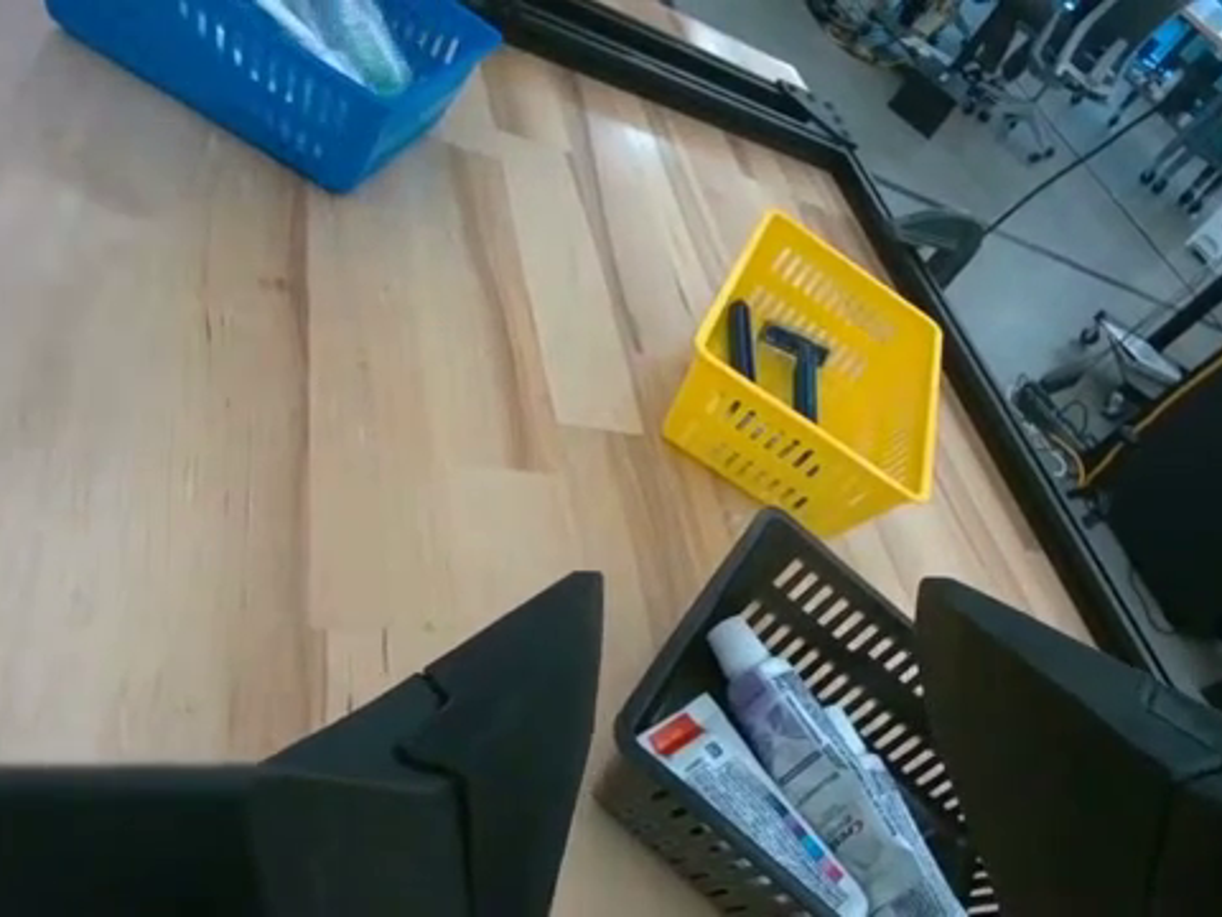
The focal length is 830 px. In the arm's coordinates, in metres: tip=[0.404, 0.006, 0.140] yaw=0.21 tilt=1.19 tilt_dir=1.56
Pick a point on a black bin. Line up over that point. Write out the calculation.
Black bin: pixel (808, 742)
Spot straight below the gripper: (444, 914)
Gap right in the image ≈ 0.101 m
Gap up in the image ≈ 0.060 m
Image right, in the arm's axes = (cos(yaw), sin(yaw)) = (cos(0.21), sin(0.21)) = (0.978, 0.208)
Image up, in the arm's axes = (-sin(yaw), cos(yaw)) = (-0.208, 0.978)
Move = gap right × image right + gap up × image up = 0.101 × (0.978, 0.208) + 0.060 × (-0.208, 0.978) = (0.086, 0.080) m
Target = tip + move = (0.404, 0.006) + (0.086, 0.080) = (0.490, 0.086) m
Length of the move = √(0.086² + 0.080²) = 0.117 m
Lined up before moving (within 0.02 m)? 0.117 ≥ 0.02, so no
